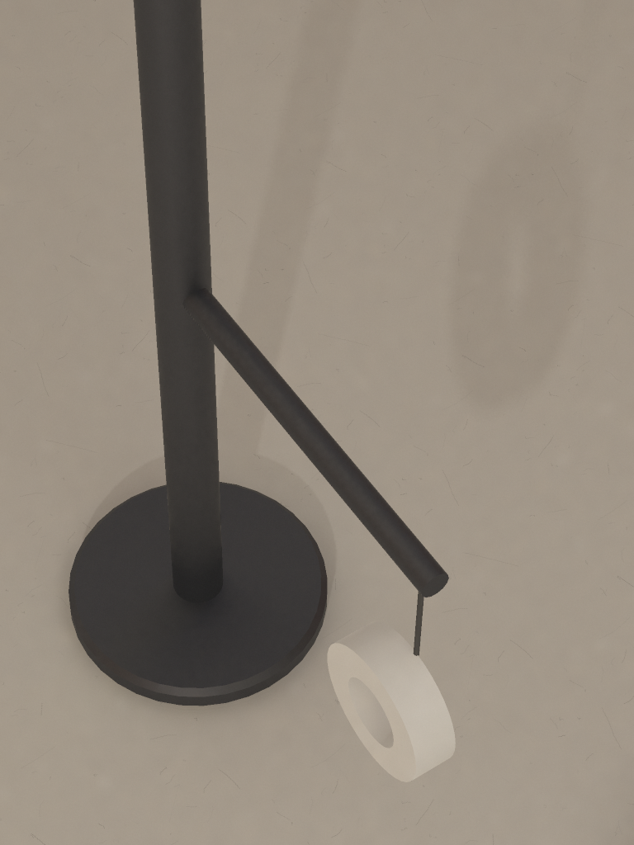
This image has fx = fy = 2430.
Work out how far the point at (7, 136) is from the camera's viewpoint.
The camera is 1.36 metres from the point at (7, 136).
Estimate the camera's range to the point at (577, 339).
It's about 1.28 metres away.
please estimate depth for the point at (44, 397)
Close to 1.25 metres.
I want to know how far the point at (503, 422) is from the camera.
Estimated at 1.24 metres.
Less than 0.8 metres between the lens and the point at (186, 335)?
no
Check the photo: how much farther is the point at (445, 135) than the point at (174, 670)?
Around 0.23 metres deeper.
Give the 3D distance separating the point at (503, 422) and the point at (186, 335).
~0.29 metres
